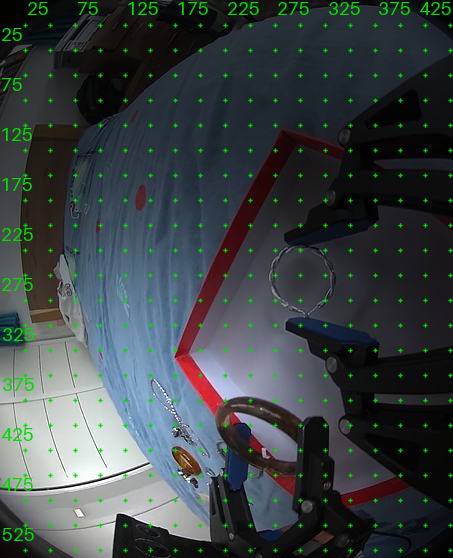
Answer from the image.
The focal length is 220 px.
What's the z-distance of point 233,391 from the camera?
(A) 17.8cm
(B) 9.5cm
A
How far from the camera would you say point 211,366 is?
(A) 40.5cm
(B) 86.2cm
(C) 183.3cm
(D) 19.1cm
D
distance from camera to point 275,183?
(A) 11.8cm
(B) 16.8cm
A
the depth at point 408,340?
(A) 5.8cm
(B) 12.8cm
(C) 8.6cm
C
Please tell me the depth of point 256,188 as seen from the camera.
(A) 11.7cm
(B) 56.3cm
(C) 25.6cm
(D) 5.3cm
A
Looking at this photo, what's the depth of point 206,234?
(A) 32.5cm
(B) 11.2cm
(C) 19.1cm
C
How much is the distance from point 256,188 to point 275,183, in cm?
1.3cm.
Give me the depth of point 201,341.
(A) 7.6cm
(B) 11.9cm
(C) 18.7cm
C
